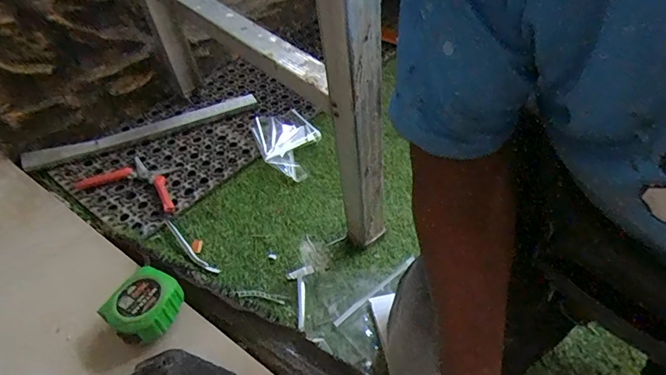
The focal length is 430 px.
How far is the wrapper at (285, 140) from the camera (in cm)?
88.6
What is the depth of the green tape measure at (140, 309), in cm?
50.9
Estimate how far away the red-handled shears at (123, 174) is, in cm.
76.8
